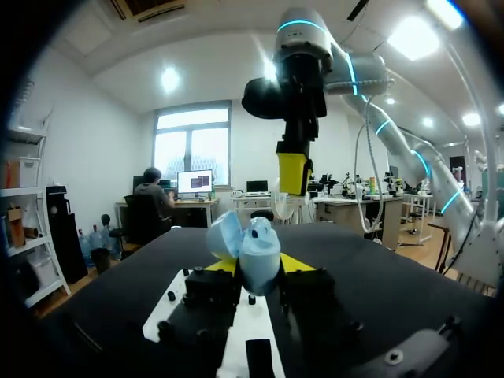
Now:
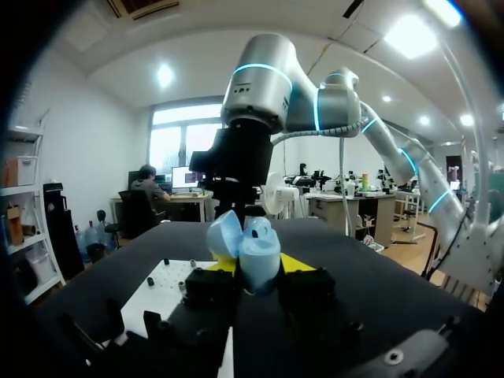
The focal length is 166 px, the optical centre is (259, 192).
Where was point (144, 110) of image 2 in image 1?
[148, 115]
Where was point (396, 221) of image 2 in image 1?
[402, 224]
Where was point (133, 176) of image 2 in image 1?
[138, 180]
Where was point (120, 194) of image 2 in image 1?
[125, 198]
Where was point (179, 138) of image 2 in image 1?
[185, 143]
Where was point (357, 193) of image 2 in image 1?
[364, 196]
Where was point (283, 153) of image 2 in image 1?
hidden
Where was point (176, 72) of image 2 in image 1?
[181, 76]
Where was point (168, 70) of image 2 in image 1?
[174, 73]
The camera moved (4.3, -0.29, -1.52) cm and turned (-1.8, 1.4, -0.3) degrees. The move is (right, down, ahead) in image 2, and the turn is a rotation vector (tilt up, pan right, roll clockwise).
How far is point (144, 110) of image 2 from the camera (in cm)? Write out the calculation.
Same point in image 1: (148, 115)
Lens distortion: too large to triangulate
Estimated depth ≈ 253.3 cm
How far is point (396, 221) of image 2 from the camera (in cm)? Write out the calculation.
Same point in image 1: (402, 224)
Lens distortion: too large to triangulate
Estimated depth ≈ 243.2 cm
